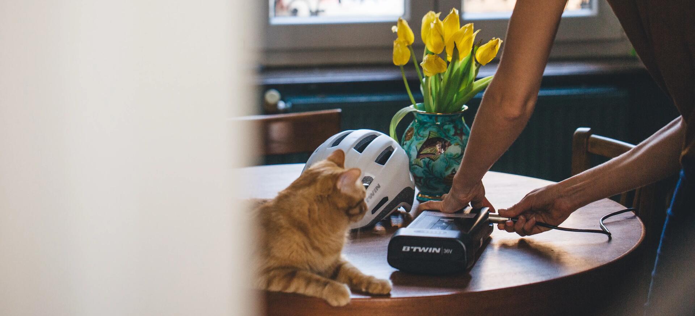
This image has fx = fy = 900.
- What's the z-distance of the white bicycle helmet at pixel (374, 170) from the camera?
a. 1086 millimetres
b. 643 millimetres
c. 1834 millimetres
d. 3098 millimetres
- c
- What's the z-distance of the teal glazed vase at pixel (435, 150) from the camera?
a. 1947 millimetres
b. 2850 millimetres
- a
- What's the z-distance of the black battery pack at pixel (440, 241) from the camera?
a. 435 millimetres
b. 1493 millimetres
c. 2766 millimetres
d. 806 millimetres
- b
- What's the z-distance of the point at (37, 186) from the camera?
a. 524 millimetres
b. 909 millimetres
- b
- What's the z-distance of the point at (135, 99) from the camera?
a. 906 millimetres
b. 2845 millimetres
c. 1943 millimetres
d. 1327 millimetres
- a
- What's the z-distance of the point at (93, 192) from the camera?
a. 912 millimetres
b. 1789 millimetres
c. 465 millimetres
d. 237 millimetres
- a
